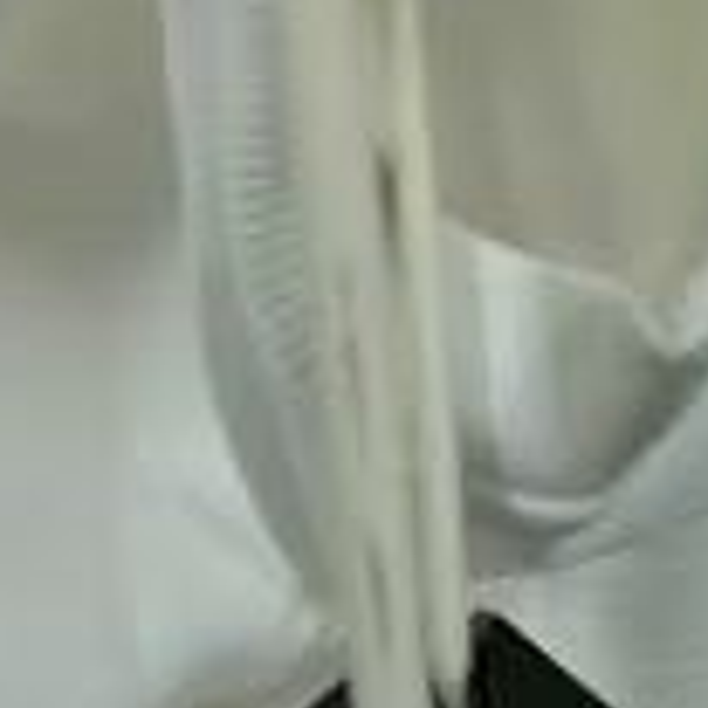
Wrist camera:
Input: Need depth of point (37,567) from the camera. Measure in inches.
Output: Depth: 12.0 in.
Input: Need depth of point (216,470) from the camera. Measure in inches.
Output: Depth: 12.2 in.
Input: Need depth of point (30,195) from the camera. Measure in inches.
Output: Depth: 12.8 in.
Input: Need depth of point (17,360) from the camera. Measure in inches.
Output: Depth: 12.5 in.
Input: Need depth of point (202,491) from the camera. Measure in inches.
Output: Depth: 12.2 in.
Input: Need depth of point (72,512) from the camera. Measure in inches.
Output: Depth: 12.2 in.
